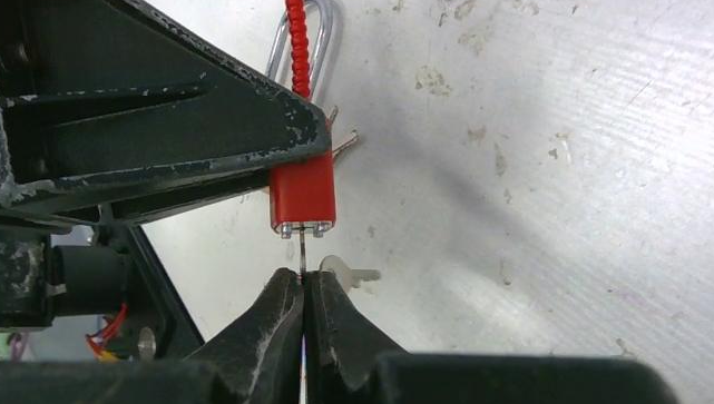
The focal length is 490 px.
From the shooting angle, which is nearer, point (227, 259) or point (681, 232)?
point (681, 232)

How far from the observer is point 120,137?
0.403 ft

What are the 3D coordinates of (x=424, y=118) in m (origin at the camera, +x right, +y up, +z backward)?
(0.030, 0.037, -0.222)

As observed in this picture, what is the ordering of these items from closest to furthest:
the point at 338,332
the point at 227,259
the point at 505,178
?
the point at 338,332, the point at 505,178, the point at 227,259

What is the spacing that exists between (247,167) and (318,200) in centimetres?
2.2

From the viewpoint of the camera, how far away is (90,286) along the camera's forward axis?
0.387 meters

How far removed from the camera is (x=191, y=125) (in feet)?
0.416

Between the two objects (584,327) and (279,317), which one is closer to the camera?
(279,317)

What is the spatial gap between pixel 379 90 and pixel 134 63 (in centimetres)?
13.7

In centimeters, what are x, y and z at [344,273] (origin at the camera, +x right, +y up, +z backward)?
(-0.7, -3.6, -24.6)

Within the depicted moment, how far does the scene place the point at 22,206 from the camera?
10.7 cm

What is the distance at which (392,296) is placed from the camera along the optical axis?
0.224 m

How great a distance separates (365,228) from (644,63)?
129 mm

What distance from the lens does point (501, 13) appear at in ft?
0.659

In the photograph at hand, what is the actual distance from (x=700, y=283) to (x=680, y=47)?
72 millimetres

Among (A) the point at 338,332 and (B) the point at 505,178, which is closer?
(A) the point at 338,332

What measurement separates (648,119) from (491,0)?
0.080m

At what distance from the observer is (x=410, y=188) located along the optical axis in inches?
8.80

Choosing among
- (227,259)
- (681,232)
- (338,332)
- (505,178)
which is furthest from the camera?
(227,259)

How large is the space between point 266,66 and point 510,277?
199mm

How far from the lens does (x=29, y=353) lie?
667mm

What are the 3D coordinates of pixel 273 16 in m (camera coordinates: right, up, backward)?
(-0.054, 0.120, -0.312)

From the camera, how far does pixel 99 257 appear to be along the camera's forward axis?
1.308 feet
